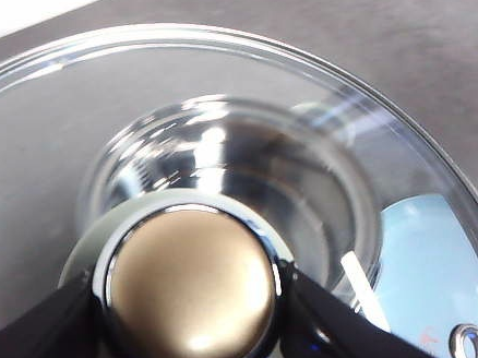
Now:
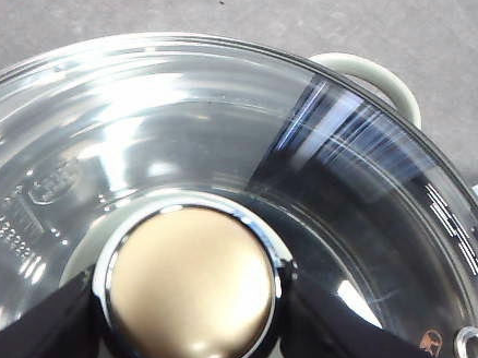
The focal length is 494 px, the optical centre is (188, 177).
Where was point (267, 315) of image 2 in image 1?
moved
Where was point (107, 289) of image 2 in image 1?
moved
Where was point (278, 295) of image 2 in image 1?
moved
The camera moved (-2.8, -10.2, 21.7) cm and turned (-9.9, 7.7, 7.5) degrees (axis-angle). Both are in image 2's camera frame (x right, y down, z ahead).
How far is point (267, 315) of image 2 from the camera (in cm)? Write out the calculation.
Same point in image 1: it moved, so can't triangulate
Depth ≈ 10.7 cm
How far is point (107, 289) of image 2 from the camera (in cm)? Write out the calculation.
Same point in image 1: it moved, so can't triangulate
Depth ≈ 11.0 cm
